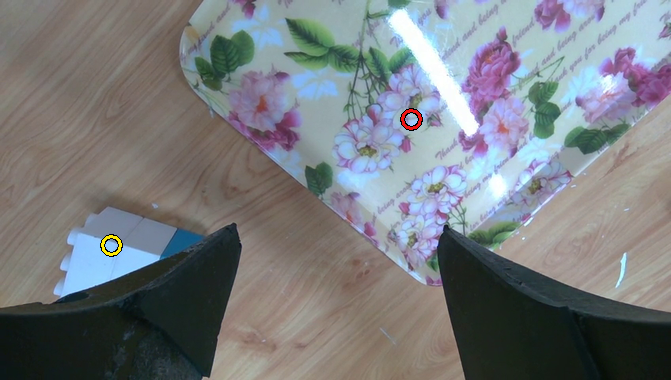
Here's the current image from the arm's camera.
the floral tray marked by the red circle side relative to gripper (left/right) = right
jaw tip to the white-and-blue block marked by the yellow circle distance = 0.113m
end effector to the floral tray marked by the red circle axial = 0.075m
